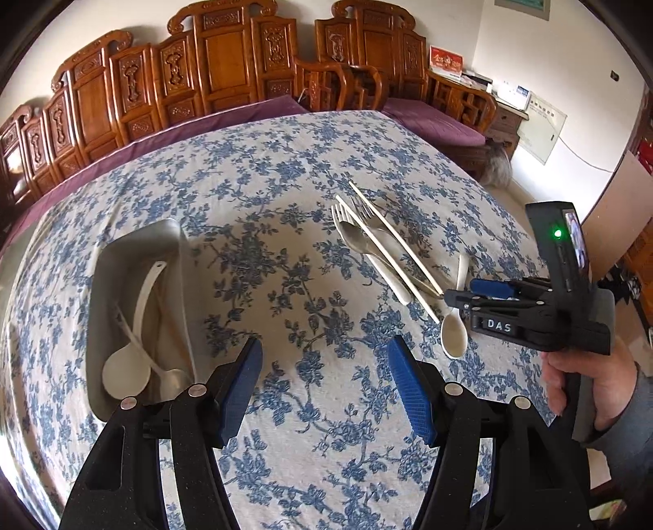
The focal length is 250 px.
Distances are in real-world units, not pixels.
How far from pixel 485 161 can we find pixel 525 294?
1.20m

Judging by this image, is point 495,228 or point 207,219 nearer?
point 207,219

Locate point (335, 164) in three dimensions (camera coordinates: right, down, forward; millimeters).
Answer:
(16, -198, 408)

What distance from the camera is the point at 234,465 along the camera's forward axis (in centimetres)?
15.6

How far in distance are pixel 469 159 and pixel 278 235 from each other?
110.9cm

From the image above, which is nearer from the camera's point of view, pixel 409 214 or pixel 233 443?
pixel 233 443

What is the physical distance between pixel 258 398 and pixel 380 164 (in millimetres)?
417

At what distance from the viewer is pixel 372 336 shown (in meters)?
0.23

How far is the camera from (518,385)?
19.9cm

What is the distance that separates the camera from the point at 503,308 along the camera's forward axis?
168mm

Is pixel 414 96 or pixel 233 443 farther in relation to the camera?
pixel 414 96

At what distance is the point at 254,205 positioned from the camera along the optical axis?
0.33m

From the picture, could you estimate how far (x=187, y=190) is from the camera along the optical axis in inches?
14.02

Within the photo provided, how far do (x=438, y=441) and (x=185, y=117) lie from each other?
4.383ft

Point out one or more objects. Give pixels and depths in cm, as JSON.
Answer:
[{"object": "blue-flowered tablecloth", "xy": [309, 171], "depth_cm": 39.0}]

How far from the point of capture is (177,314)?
0.760ft

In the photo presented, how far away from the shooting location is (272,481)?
0.496ft

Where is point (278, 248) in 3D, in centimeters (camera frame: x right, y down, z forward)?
(-5.6, -3.4, 29.0)
